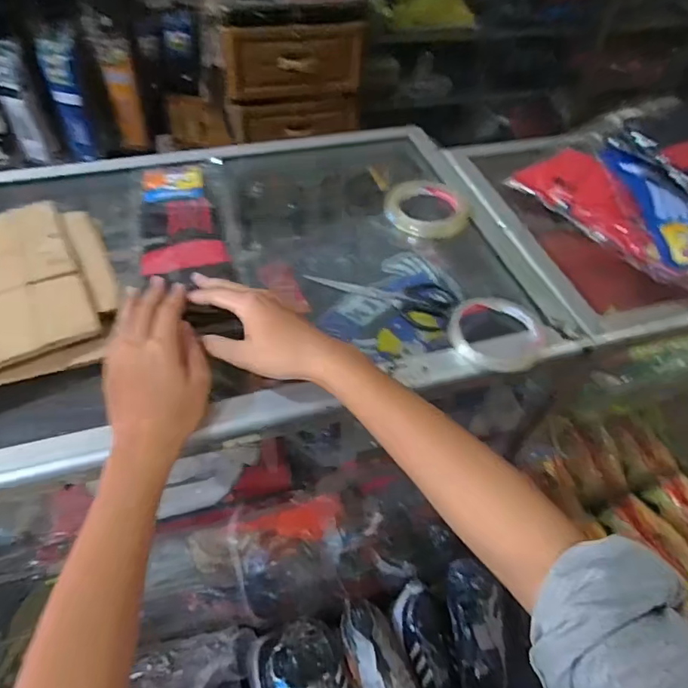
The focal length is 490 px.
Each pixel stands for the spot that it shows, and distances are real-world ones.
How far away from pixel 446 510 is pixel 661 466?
1135 millimetres

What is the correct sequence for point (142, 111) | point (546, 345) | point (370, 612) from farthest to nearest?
1. point (142, 111)
2. point (370, 612)
3. point (546, 345)

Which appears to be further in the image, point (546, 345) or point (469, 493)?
point (546, 345)

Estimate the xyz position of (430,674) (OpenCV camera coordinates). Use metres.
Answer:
(0.168, 0.644, 0.958)

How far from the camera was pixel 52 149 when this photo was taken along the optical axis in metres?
1.711

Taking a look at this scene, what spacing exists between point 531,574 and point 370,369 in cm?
17.4

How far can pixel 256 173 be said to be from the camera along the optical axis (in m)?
0.668

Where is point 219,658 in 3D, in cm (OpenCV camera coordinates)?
(-21.7, 55.0, 85.9)

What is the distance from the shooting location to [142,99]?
174.6 centimetres

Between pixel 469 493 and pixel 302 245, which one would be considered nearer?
pixel 469 493

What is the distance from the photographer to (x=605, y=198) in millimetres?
609

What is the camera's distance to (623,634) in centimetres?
24.9

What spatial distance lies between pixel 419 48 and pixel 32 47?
124.0cm

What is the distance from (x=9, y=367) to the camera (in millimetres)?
409

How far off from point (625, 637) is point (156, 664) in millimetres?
778

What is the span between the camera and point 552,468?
121.7cm

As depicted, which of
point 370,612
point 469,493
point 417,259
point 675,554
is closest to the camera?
point 469,493

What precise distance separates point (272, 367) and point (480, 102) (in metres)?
2.131

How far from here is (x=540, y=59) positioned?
1.897m

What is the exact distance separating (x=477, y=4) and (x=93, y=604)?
2.195m

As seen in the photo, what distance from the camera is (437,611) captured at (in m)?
0.999

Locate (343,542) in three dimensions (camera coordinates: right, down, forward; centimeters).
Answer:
(-0.1, 42.2, 104.5)

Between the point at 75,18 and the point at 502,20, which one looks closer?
the point at 75,18
